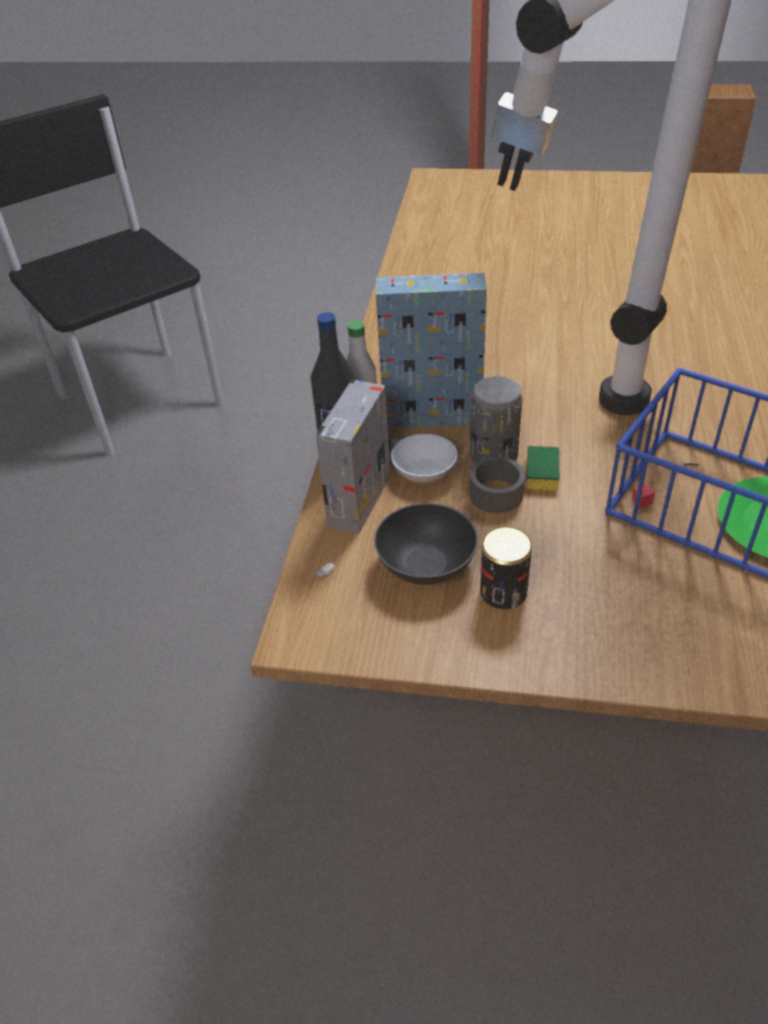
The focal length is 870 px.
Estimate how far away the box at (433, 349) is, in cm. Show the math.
True span ≈ 18.7 cm
Opposite edges: (379, 352), (484, 348)
Span in the image = √((484 − 379)² + (352 − 348)²) = 105 px
Depth = focal length × true span ÷ span in the image = 870 × 18.7 ÷ 105 = 154.9 cm
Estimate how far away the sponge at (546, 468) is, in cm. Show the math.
True span ≈ 5.7 cm
Opposite edges: (526, 468), (559, 468)
Span in the image = 559 − 526 = 33 px
Depth = focal length × true span ÷ span in the image = 870 × 5.7 ÷ 33 = 150.3 cm
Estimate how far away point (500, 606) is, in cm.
132.5
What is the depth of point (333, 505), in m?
1.441
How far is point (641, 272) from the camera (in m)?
1.484
